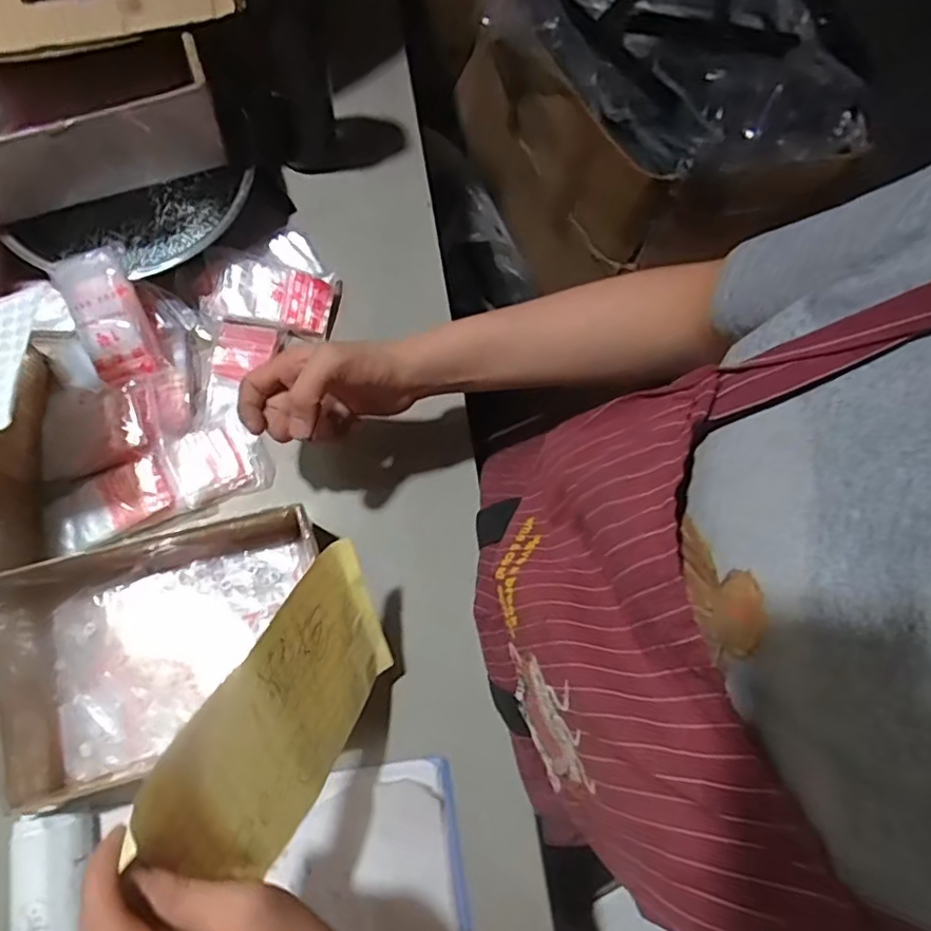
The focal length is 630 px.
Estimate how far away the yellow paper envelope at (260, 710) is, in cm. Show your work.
Edge pixels: (350, 544), (122, 872)
Real size ≈ 25.1 cm
Size in pixels = √((350 − 122)² + (872 − 544)²) = 399 px
Distance from the camera = focal length × real size / size in pixels = 630 × 25.1 / 399 = 39.6 cm
